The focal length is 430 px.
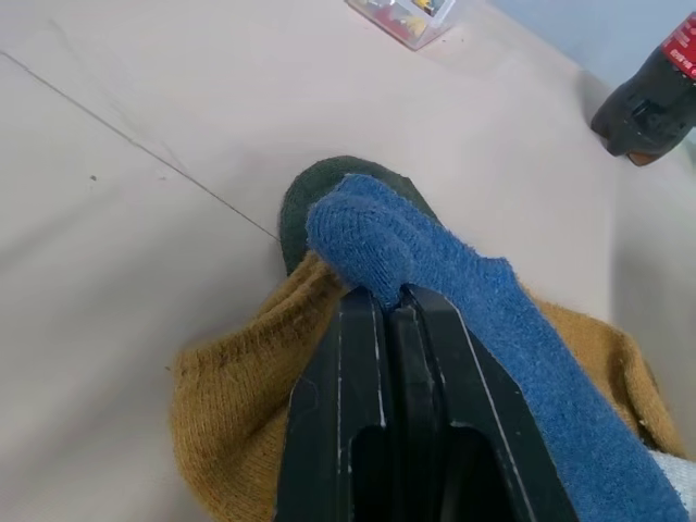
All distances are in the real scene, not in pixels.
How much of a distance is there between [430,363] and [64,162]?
14.7cm

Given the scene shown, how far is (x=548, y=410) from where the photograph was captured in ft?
0.392

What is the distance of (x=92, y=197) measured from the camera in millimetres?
145

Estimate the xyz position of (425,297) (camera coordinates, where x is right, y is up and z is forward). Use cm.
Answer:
(1.6, -0.7, 8.2)

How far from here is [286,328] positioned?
11.5cm

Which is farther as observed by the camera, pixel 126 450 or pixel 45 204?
pixel 45 204

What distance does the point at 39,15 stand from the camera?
186 mm

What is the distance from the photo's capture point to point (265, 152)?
0.189m

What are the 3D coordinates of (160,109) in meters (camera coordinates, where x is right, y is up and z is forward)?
(-0.078, 0.065, 0.181)

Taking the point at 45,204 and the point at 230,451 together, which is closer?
the point at 230,451

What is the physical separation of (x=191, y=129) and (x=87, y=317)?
0.094 meters

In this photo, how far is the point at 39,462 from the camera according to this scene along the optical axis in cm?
9.9

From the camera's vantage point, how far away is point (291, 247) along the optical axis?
0.161 meters

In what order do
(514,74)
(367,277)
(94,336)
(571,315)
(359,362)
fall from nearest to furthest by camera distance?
1. (359,362)
2. (367,277)
3. (94,336)
4. (571,315)
5. (514,74)

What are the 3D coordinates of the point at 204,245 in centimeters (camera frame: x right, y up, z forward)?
(-4.8, 0.5, 15.0)

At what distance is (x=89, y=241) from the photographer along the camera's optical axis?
13.5 centimetres

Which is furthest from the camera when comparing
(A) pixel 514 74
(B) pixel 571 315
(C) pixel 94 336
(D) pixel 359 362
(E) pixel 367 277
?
(A) pixel 514 74

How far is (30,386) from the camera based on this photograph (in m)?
0.107

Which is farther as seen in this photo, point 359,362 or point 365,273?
point 365,273

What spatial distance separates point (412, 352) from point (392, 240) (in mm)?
32

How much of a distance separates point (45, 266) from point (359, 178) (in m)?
0.096

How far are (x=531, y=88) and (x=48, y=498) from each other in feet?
1.299

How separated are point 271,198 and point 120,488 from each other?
0.366 ft
